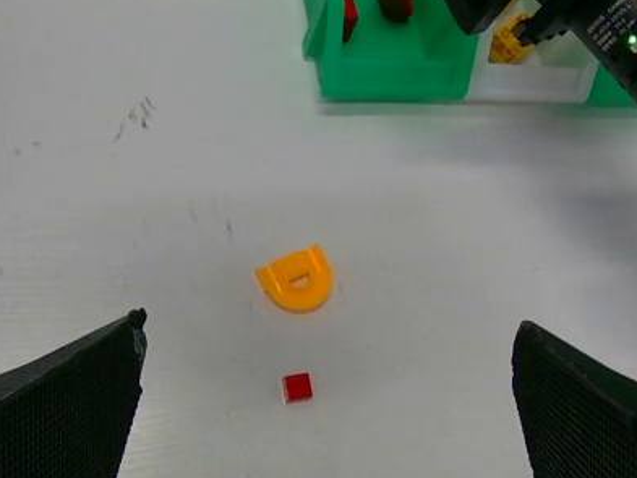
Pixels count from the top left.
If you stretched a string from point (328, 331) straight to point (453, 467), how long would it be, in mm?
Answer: 123 mm.
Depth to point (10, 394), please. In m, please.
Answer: 0.098 m.
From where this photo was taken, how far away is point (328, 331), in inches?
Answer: 16.9 in.
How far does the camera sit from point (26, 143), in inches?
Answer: 16.7 in.
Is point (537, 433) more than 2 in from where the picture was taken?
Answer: Yep.
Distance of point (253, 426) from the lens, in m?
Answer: 0.393 m.
